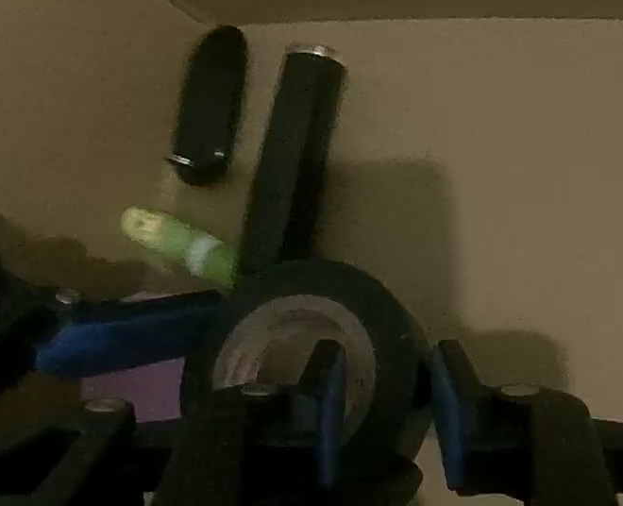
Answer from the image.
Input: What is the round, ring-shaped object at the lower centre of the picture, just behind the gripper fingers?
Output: A roll of black tape
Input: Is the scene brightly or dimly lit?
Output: Dimly lit
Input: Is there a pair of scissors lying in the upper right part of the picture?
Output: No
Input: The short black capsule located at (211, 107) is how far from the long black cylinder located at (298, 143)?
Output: Around 6.5 centimeters, point to point.
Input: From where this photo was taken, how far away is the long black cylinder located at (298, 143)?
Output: It's about 25.6 centimeters away.
